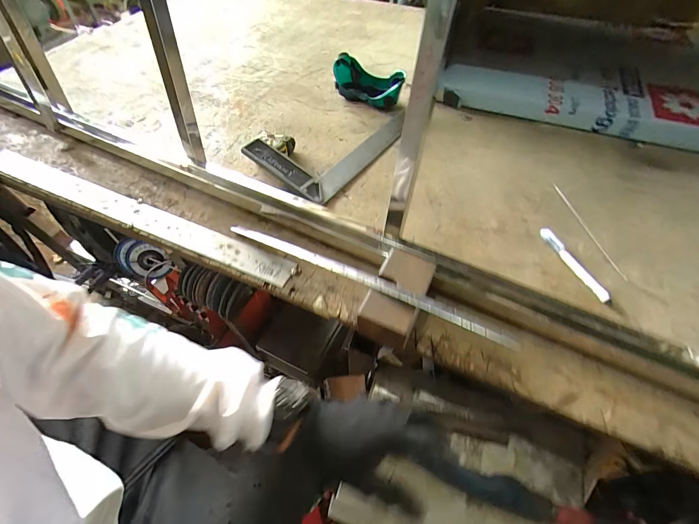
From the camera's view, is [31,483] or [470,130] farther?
[470,130]

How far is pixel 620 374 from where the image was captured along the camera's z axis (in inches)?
15.58

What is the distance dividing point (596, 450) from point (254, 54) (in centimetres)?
118.3

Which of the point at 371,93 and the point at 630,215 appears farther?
the point at 371,93

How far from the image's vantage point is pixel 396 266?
416 millimetres

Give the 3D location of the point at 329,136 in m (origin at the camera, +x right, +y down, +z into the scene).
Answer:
(-0.045, -0.274, 0.704)

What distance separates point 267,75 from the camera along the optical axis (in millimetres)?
865

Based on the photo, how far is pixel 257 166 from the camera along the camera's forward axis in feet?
1.983

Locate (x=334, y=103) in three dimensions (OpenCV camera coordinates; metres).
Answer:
(-0.035, -0.383, 0.777)

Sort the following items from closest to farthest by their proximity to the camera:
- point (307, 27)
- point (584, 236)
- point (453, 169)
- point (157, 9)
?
point (157, 9) → point (584, 236) → point (453, 169) → point (307, 27)

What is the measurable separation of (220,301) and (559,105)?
85.2 centimetres

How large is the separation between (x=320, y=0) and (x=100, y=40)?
77.6 cm

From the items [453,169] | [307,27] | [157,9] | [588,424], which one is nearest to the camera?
[588,424]

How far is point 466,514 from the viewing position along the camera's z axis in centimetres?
40.5

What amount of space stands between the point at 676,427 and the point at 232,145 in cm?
81.5

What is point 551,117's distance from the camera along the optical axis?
721 mm

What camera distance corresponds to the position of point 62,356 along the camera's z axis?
0.894 ft

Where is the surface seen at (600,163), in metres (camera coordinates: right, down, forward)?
(0.503, -0.196, 0.643)

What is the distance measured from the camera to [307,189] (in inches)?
22.50

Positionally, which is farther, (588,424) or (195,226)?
(195,226)

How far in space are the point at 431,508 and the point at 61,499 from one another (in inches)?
15.39

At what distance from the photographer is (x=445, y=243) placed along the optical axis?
0.520 m

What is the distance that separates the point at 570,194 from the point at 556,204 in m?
0.044
